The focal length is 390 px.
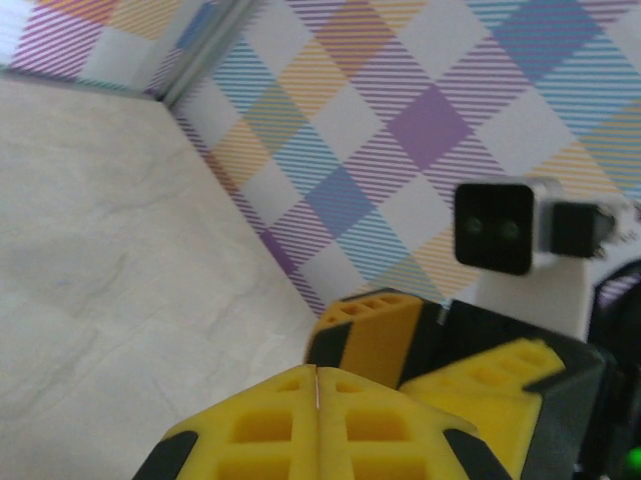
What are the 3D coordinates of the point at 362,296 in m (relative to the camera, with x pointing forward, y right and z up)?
(0.188, 0.023, -0.026)

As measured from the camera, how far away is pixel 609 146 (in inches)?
19.06

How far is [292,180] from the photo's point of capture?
2.157ft

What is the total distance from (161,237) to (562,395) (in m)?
0.447

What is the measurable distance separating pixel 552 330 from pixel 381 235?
1.506 ft

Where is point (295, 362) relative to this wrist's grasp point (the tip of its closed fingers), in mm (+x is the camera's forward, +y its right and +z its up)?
(426, -26, -125)

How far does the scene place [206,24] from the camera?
2.029 feet

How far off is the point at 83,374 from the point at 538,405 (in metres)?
0.336

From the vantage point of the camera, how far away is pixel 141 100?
0.611 m

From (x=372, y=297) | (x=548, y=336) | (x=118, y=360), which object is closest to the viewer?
(x=548, y=336)

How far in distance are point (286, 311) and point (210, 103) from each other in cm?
38.8

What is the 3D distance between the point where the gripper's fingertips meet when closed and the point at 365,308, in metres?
0.083

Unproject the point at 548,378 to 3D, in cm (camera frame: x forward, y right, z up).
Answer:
(11.6, 6.9, -4.1)

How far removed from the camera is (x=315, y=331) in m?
0.150

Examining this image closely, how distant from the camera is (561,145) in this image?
19.82 inches

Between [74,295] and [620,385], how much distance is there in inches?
15.39

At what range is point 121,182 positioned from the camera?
18.79 inches

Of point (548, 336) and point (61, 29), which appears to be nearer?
point (548, 336)

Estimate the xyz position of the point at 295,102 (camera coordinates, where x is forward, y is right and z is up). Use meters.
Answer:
(0.627, -0.030, 0.222)

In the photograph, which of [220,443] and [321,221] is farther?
[321,221]

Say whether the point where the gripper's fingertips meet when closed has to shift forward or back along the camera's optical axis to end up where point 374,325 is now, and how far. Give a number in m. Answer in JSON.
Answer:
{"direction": "forward", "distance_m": 0.073}

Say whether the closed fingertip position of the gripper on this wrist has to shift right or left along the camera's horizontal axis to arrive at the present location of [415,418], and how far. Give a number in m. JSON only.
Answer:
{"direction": "right", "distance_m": 0.016}

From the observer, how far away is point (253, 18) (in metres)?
0.621

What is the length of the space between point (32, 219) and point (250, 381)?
0.275 metres

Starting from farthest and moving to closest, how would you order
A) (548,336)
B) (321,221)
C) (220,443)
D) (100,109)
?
1. (321,221)
2. (100,109)
3. (548,336)
4. (220,443)

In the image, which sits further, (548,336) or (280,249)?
(280,249)

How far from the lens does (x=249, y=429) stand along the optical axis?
7.1 centimetres
